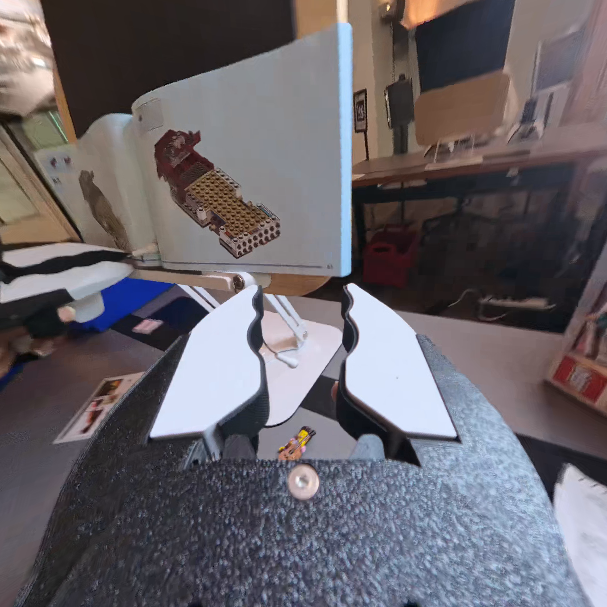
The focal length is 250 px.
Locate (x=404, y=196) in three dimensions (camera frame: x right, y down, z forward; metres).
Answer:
(0.532, -0.567, 1.346)

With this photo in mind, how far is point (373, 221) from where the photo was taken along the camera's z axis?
9.063 feet

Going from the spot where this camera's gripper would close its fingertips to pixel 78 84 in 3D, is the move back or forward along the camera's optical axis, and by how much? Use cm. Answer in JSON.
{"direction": "forward", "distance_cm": 9.4}

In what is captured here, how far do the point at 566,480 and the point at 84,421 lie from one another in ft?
1.566

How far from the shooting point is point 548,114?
5.995 feet

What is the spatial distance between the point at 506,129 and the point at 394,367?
71.20 inches

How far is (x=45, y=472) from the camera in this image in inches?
10.59

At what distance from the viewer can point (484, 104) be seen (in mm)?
1051

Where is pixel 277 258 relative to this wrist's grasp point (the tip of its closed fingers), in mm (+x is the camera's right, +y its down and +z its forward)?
(-18, -23, 36)

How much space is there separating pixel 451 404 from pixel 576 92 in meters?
2.442

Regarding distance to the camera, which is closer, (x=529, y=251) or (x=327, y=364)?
(x=327, y=364)

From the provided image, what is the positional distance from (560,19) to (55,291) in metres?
4.366

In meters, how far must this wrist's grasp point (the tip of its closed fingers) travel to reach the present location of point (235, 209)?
0.085

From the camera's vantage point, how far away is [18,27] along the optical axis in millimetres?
3013

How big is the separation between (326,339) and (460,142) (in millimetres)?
1559

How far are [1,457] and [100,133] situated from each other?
1.244ft

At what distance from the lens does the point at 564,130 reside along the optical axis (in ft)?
4.102

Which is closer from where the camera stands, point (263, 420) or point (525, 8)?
point (263, 420)

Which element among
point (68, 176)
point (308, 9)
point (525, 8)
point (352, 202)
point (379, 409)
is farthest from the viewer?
point (525, 8)

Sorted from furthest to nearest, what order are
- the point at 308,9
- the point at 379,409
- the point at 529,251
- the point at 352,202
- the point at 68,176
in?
the point at 529,251 → the point at 352,202 → the point at 68,176 → the point at 308,9 → the point at 379,409

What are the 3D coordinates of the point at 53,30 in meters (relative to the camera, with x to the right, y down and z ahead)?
(-0.227, -0.248, 0.231)

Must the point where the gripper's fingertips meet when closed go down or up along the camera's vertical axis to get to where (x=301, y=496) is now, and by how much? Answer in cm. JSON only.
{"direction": "down", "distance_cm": 4.7}

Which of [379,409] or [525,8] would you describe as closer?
[379,409]

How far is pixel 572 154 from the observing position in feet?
2.996

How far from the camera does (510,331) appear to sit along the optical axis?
30.7 centimetres

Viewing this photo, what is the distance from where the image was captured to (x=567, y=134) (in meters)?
1.157

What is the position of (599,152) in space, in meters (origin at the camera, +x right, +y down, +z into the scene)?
(1.020, -0.521, 0.879)
